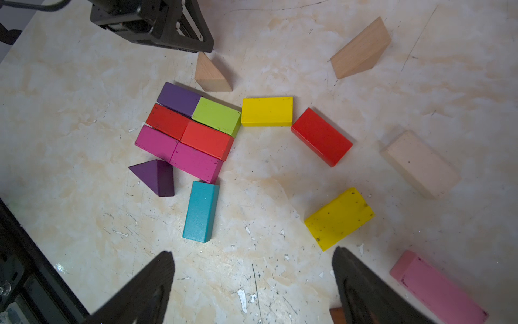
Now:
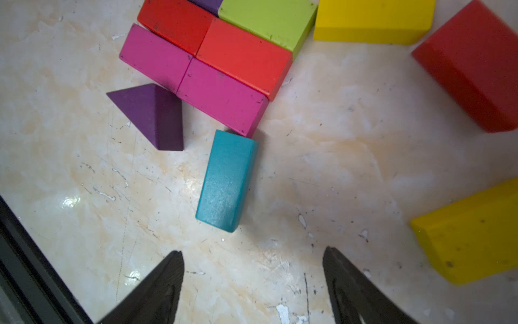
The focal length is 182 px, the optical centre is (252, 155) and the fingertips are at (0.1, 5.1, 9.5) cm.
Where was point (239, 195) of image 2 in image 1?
[208, 218]
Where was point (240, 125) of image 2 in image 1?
[206, 177]
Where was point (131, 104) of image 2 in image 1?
[142, 172]
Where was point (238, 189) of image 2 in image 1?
[207, 215]
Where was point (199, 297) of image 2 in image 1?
[187, 296]
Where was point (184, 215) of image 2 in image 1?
[175, 238]
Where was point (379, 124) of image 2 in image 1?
[282, 168]
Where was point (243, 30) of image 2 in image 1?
[205, 126]
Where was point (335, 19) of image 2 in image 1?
[250, 119]
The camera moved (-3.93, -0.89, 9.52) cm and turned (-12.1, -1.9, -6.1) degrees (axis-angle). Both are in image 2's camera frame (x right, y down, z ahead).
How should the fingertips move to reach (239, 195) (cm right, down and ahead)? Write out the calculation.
Match in image 1: (208, 218)
Lens distortion: small
With the camera's turn undone = (208, 218) rotated by (12.1, 1.9, 6.1) degrees = (212, 173)
Shift in x = 212 − 239 = -27 px
Pixels from centre = 212 − 252 = -40 px
Depth = (focal length × move right − pixels from centre × move ahead) ÷ shift = (182 × (-3.93) − (-40) × 9.52) ÷ (-27) = (-715.26 − (-380.8)) ÷ (-27) = -334.46 ÷ (-27) = 12.4 cm
Right of the camera ≈ -0.9 cm
Down from the camera ≈ 2.5 cm
From the fingertips = (right, down, depth) − fingertips = (-0.9, 2.5, 12.4) − (0.1, 5.1, 9.5) = (-1.0, -2.6, 2.9) cm
If I closed now, would that point be between the fingertips? no
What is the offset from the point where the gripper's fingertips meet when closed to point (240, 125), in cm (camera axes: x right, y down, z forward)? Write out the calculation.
Match in image 1: (206, 177)
Lens distortion: small
With the camera's turn undone = (206, 177) rotated by (12.1, 1.9, 6.1) degrees = (212, 134)
Shift in x = 212 − 240 = -28 px
Pixels from centre = 212 − 252 = -40 px
Depth = (focal length × move right − pixels from centre × move ahead) ÷ shift = (182 × (-3.93) − (-40) × 9.52) ÷ (-28) = (-715.26 − (-380.8)) ÷ (-28) = -334.46 ÷ (-28) = 11.9 cm
Right of the camera ≈ -0.8 cm
Down from the camera ≈ -1.8 cm
From the fingertips = (right, down, depth) − fingertips = (-0.8, -1.8, 11.9) − (0.1, 5.1, 9.5) = (-0.9, -6.9, 2.4) cm
If I closed now, would that point be between the fingertips? no
